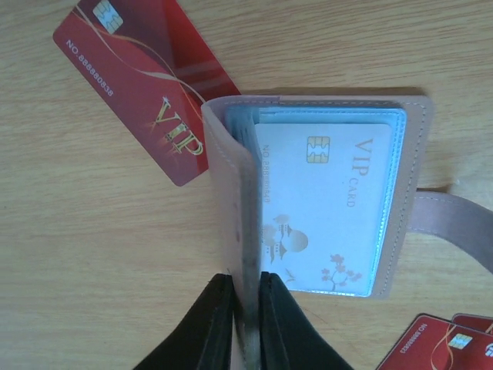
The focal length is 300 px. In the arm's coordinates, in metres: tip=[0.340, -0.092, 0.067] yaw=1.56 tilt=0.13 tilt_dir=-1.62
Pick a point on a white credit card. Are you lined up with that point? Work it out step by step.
White credit card: pixel (326, 171)
Where the gripper would land: (246, 289)
Error right in the picture ~ 0.027 m
Error up in the picture ~ 0.022 m
Picture right, in the arm's axes = (cos(yaw), sin(yaw)) = (cos(1.56), sin(1.56)) = (0.011, 1.000)
Picture up, in the arm's axes = (-sin(yaw), cos(yaw)) = (-1.000, 0.011)
Move = error right * picture right + error up * picture up = 0.027 * (0.011, 1.000) + 0.022 * (-1.000, 0.011) = (-0.022, 0.027) m
New position = tip + move = (0.340, -0.092) + (-0.022, 0.027) = (0.318, -0.065) m
Distance to move = sqrt((-0.022)**2 + 0.027**2) = 0.035 m
Lined up (within 0.02 m)? 0.035 >= 0.02, so no
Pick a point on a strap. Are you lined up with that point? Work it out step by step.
Strap: pixel (451, 217)
Where the gripper would land: (246, 289)
Error right in the picture ~ 0.083 m
Error up in the picture ~ 0.002 m
Picture right, in the arm's axes = (cos(yaw), sin(yaw)) = (cos(1.56), sin(1.56)) = (0.011, 1.000)
Picture up, in the arm's axes = (-sin(yaw), cos(yaw)) = (-1.000, 0.011)
Move = error right * picture right + error up * picture up = 0.083 * (0.011, 1.000) + 0.002 * (-1.000, 0.011) = (-0.001, 0.083) m
New position = tip + move = (0.340, -0.092) + (-0.001, 0.083) = (0.339, -0.009) m
Distance to move = sqrt((-0.001)**2 + 0.083**2) = 0.083 m
Lined up (within 0.02 m)? 0.083 >= 0.02, so no
